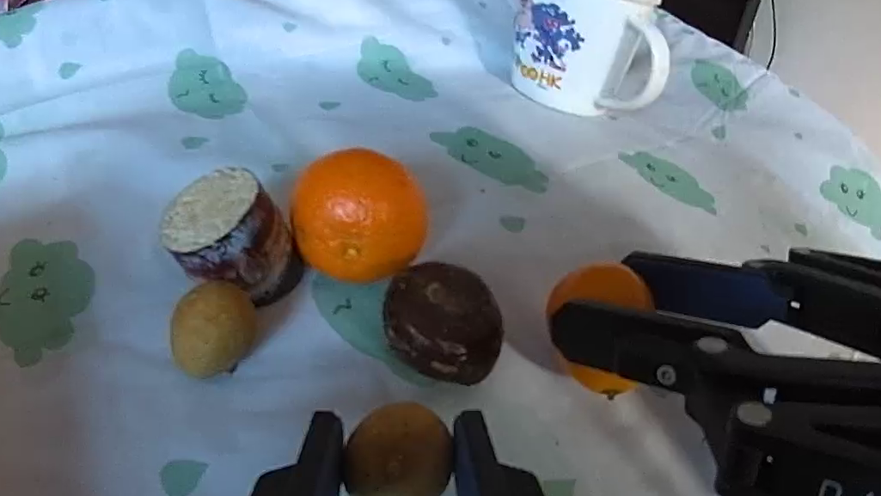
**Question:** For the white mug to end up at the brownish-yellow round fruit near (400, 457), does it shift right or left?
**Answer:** left

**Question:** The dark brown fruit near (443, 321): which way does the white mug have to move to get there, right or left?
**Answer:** left

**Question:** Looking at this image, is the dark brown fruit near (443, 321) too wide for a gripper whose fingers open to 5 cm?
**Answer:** no

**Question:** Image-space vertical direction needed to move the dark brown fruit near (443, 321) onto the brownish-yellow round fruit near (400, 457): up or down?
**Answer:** down

